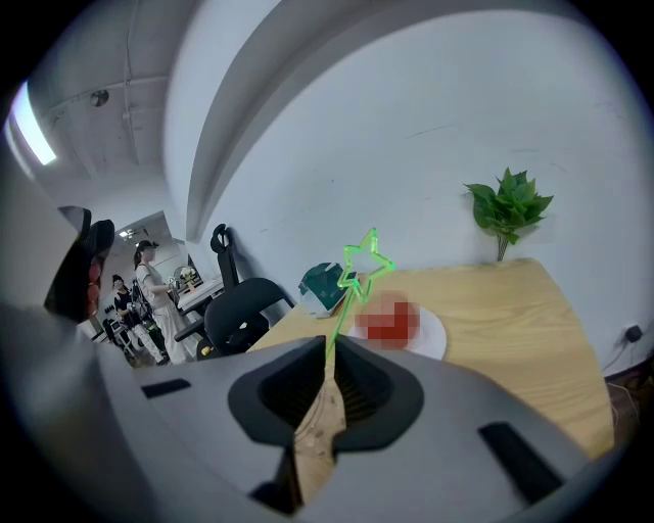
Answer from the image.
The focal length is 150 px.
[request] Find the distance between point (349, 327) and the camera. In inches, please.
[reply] 11.9 inches
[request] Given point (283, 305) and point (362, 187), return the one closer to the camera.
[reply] Point (362, 187)
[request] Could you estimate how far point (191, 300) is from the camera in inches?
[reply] 47.5 inches
